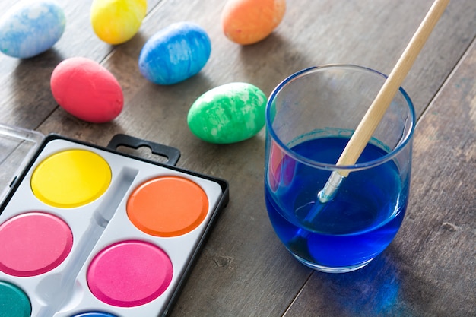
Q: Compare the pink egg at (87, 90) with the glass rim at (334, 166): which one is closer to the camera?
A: The glass rim is nearer.
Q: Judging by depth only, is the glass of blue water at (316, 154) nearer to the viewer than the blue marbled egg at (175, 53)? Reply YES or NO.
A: YES
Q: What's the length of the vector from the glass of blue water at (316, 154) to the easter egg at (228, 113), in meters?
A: Looks like 0.079 m.
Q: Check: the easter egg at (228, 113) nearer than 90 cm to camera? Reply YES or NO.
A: YES
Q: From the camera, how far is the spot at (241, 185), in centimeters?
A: Depth: 61.7 cm.
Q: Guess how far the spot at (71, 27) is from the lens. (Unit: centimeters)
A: Roughly 71.6 cm from the viewpoint.
